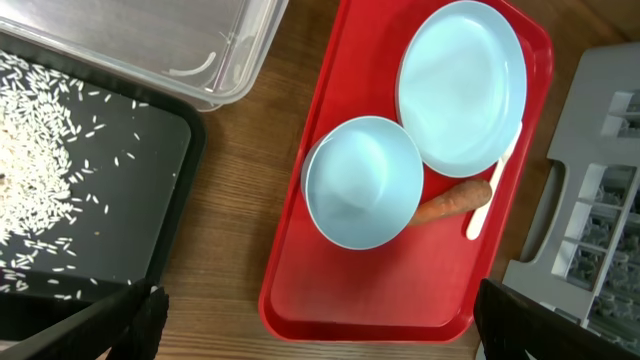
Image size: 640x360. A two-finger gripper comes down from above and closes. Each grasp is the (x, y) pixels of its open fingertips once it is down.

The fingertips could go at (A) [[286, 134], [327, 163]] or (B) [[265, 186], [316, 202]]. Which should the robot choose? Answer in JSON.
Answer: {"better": "A", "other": "blocked"}

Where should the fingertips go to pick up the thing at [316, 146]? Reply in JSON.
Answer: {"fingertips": [[292, 150], [316, 162]]}

